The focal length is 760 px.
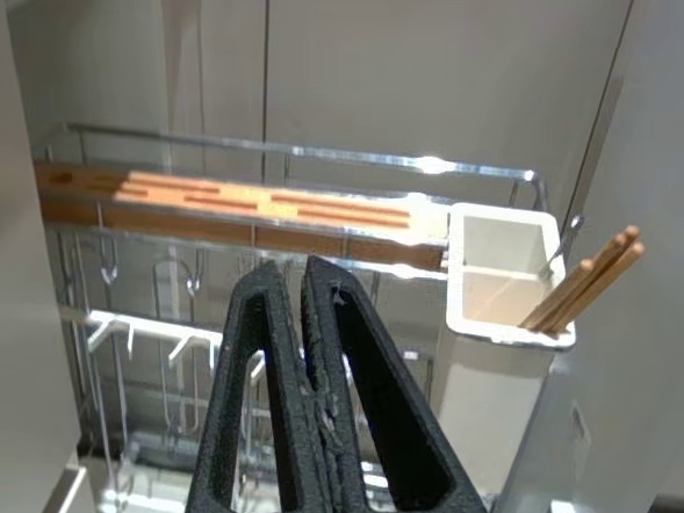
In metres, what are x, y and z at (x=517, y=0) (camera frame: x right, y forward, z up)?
(0.147, 0.701, 0.219)

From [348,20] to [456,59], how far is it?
0.11 metres

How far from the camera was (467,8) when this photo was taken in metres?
0.71

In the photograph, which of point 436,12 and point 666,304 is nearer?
point 666,304

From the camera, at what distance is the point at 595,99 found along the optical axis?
2.428 ft

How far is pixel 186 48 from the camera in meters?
0.72

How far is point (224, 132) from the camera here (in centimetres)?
79.8

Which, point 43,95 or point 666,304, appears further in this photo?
point 43,95

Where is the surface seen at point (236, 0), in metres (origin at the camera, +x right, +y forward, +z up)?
(-0.102, 0.721, 0.238)

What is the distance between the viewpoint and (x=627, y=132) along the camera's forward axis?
2.112 ft

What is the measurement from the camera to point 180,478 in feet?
2.74

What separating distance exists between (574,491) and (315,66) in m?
0.45

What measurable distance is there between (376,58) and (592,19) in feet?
0.61

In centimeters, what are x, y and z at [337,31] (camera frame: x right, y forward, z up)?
(-0.9, 73.0, 20.7)

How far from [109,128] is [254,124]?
154 mm

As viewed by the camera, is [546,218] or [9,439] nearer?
[9,439]

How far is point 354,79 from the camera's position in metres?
0.75

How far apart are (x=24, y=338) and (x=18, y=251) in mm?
57

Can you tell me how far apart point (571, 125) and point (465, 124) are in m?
0.10

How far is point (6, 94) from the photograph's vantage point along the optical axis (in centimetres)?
37.4

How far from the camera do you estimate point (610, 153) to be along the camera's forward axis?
677 millimetres
